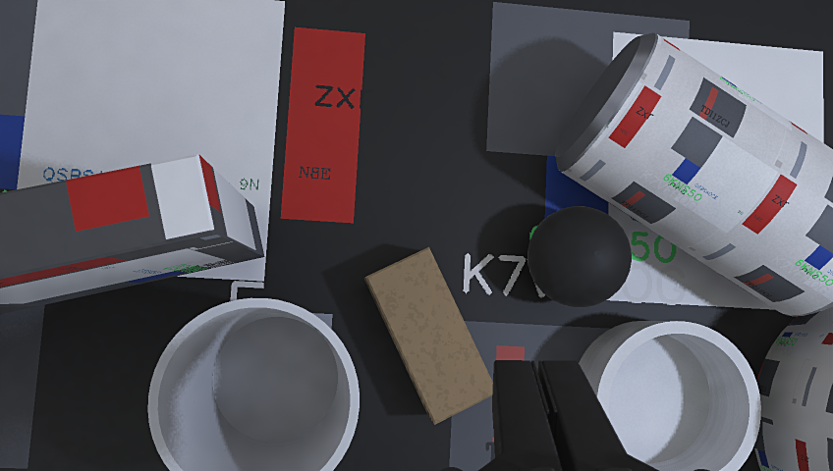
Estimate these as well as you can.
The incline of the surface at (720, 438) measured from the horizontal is 88°.
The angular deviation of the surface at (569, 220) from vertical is 39°.
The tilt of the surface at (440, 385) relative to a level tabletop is 0°.
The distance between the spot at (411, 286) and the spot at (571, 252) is 6.5 centimetres.
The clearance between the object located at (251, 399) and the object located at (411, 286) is 2.1 centimetres.
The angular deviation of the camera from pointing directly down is 8°.
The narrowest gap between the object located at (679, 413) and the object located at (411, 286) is 3.8 centimetres.
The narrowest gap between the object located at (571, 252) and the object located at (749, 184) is 0.5 centimetres.
